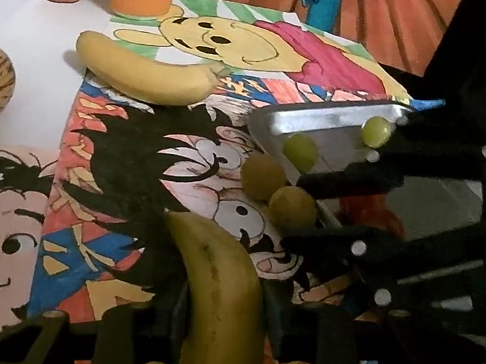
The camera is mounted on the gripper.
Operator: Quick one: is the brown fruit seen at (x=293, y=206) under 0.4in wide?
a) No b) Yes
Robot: a
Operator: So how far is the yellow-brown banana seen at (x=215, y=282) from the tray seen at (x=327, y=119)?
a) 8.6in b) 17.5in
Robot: a
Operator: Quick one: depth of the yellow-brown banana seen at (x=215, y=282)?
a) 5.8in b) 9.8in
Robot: a
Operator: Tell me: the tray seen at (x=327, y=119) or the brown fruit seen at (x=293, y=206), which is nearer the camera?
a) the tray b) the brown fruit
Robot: b
